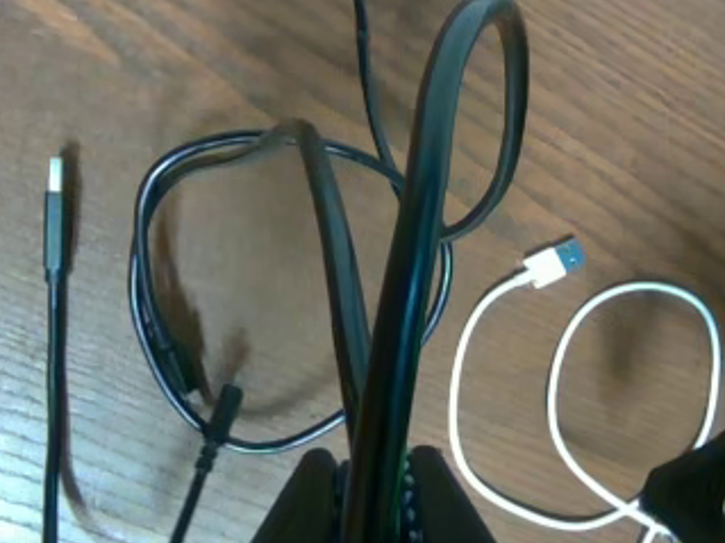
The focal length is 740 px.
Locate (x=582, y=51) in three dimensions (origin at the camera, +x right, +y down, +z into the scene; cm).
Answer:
(10.1, -10.1, 33.1)

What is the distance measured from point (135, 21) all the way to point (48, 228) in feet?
0.281

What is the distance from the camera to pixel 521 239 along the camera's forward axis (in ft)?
1.067

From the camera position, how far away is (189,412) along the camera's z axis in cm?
28.8

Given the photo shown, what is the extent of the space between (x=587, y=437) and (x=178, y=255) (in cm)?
19.7

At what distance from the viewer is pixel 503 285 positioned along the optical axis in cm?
32.2

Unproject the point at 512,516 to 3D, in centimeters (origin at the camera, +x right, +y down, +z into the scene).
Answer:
(6.5, 10.7, 32.7)

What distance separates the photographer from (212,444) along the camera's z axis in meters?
0.292

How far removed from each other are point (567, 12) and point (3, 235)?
0.835 ft

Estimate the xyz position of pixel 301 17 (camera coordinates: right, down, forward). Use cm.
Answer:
(-2.5, -10.4, 29.7)

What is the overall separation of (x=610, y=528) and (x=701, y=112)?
0.200 m

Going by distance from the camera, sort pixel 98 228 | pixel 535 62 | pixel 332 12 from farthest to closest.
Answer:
pixel 535 62 → pixel 332 12 → pixel 98 228

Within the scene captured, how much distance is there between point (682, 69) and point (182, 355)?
26.4 cm

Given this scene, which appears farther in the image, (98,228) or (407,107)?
(407,107)

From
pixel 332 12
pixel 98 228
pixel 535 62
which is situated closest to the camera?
pixel 98 228

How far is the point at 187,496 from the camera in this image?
11.46 inches

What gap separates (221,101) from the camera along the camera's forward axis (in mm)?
290

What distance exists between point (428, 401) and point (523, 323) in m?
0.055

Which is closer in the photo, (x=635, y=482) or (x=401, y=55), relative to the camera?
(x=401, y=55)

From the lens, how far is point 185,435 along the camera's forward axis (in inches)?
11.43

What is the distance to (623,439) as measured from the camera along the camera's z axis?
34.1 centimetres

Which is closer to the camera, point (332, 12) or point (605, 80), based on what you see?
point (332, 12)

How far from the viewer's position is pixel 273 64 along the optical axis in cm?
29.5
